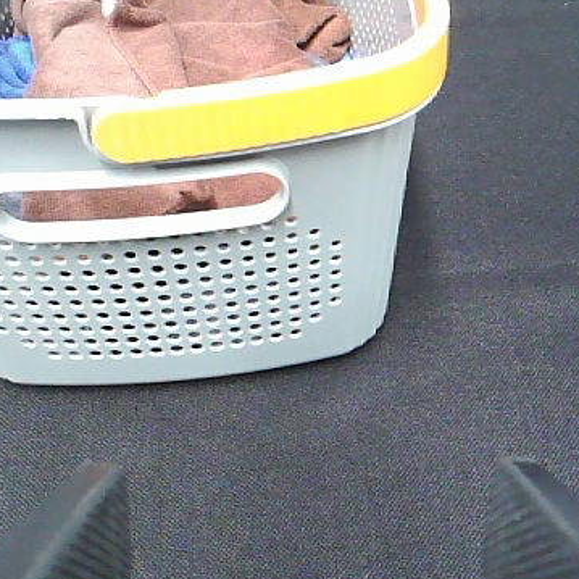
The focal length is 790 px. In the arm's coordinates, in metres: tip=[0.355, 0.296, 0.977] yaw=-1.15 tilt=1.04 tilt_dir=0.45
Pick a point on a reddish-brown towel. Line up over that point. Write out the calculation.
Reddish-brown towel: pixel (170, 31)
Spot straight below the gripper: below the picture
Gap right in the picture ~ -0.088 m
Gap up in the picture ~ 0.400 m
Picture right, in the arm's axes = (cos(yaw), sin(yaw)) = (cos(-1.15), sin(-1.15)) = (0.408, -0.913)
Picture up, in the arm's axes = (-sin(yaw), cos(yaw)) = (0.913, 0.408)
Move = gap right * picture right + gap up * picture up = -0.088 * (0.408, -0.913) + 0.400 * (0.913, 0.408) = (0.329, 0.244) m
Goal = tip + move = (0.355, 0.296) + (0.329, 0.244) = (0.684, 0.540) m
Length of the move = sqrt(0.329**2 + 0.244**2) = 0.410 m
Lined up before moving (within 0.02 m)? 0.410 >= 0.02, so no
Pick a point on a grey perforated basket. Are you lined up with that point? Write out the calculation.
Grey perforated basket: pixel (179, 281)
Spot straight below the gripper: below the picture
Gap right in the picture ~ -0.060 m
Gap up in the picture ~ 0.188 m
Picture right, in the arm's axes = (cos(yaw), sin(yaw)) = (cos(-1.15), sin(-1.15)) = (0.408, -0.913)
Picture up, in the arm's axes = (-sin(yaw), cos(yaw)) = (0.913, 0.408)
Move = gap right * picture right + gap up * picture up = -0.060 * (0.408, -0.913) + 0.188 * (0.913, 0.408) = (0.147, 0.131) m
Goal = tip + move = (0.355, 0.296) + (0.147, 0.131) = (0.502, 0.427) m
Length of the move = sqrt(0.147**2 + 0.131**2) = 0.197 m
Lined up (within 0.02 m)? 0.197 >= 0.02, so no
